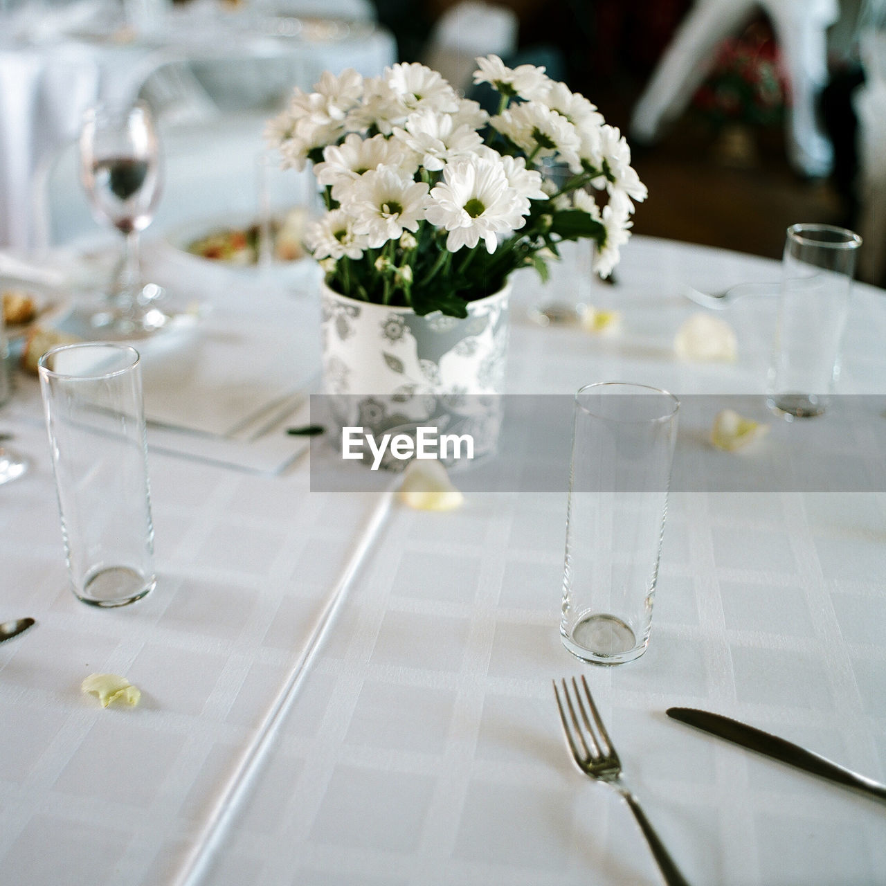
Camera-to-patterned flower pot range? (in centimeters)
Roughly 102.2 cm
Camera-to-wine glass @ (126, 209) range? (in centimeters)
Roughly 127.1 cm
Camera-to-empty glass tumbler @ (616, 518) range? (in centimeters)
Roughly 85.8 cm
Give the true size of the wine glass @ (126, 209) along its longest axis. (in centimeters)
Roughly 20.5 cm
